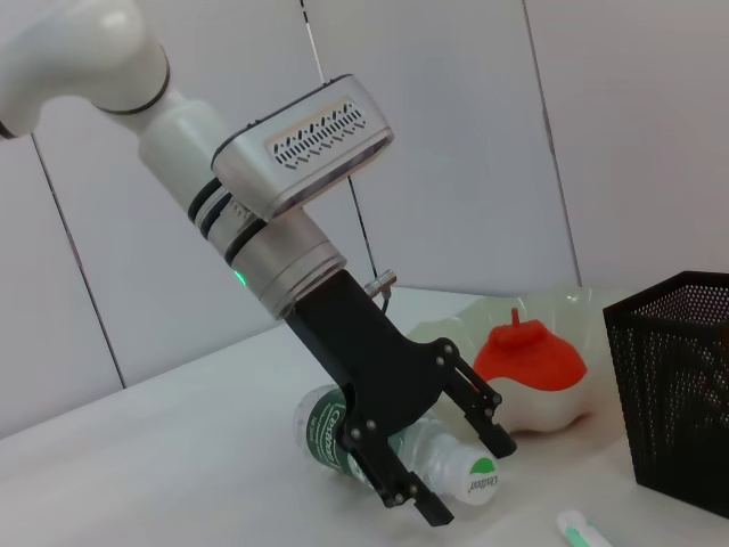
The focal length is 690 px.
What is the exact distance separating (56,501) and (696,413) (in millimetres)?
521

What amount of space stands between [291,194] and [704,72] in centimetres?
40.2

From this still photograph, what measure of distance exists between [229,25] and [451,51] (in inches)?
13.16

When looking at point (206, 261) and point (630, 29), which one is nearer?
point (630, 29)

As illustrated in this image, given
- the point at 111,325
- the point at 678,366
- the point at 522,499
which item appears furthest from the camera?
the point at 111,325

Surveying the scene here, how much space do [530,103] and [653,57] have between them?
147 millimetres

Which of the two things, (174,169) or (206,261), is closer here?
(174,169)

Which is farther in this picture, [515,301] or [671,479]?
[515,301]

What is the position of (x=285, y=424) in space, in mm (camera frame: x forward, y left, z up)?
(638, 80, -138)

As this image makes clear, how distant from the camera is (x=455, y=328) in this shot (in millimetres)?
628

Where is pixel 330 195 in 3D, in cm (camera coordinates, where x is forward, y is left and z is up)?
(103.1, 6.2, 12.0)

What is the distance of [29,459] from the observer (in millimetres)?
726

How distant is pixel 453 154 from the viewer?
0.837 metres

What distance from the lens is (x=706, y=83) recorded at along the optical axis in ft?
1.835

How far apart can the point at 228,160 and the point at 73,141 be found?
629 millimetres

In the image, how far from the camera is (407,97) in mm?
869

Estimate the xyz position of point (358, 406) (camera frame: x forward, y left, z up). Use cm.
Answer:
(36.2, 0.7, -6.9)

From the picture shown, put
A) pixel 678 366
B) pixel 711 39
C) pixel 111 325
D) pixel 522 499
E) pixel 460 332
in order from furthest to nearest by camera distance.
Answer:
pixel 111 325
pixel 460 332
pixel 711 39
pixel 522 499
pixel 678 366

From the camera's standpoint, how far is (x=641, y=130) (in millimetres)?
623

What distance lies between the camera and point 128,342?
3.043 ft

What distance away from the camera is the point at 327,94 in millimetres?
338

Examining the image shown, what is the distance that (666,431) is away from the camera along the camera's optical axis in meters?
0.374

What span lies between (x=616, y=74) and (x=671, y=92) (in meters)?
0.055
